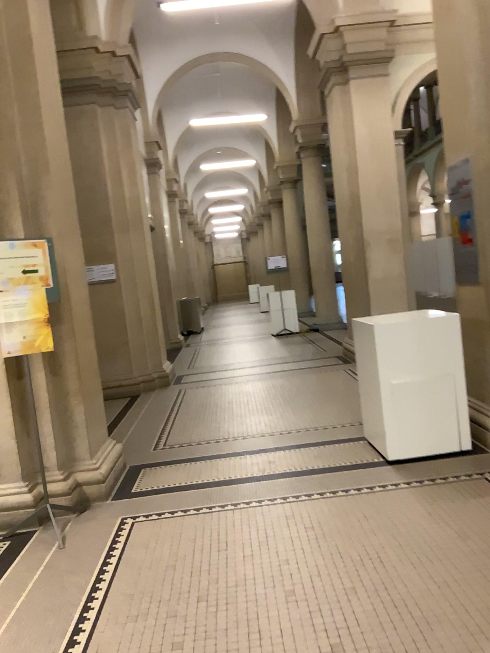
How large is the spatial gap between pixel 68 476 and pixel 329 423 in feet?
7.50

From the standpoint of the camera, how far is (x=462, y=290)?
4277 mm

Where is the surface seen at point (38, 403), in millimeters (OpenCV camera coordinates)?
(-1386, 524, 3650)

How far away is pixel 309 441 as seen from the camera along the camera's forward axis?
4.50 metres

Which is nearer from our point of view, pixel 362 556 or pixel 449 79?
pixel 362 556

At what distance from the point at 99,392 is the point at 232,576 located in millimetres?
2004

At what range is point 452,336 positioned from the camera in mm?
3805

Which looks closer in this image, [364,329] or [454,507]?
[454,507]

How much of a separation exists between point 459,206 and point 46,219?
2939 millimetres

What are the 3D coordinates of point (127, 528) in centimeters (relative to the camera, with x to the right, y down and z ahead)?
(-71, 122, 327)

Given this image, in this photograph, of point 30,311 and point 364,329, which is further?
point 364,329

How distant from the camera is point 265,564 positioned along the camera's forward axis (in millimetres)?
2693

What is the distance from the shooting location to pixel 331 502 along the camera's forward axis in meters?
3.32

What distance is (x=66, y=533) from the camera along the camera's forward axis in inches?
129

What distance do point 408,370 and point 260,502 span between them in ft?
4.48

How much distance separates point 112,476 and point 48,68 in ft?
9.39

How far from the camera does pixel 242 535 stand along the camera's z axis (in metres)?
3.01

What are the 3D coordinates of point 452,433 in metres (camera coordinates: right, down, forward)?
(1.45, 0.77, 3.87)

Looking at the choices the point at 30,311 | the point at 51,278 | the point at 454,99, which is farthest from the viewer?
the point at 454,99

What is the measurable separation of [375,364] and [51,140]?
273 cm

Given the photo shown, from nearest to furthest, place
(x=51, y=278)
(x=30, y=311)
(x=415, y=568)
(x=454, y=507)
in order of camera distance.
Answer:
(x=415, y=568), (x=454, y=507), (x=30, y=311), (x=51, y=278)

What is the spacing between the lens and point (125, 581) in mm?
2678

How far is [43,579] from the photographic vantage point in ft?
9.16
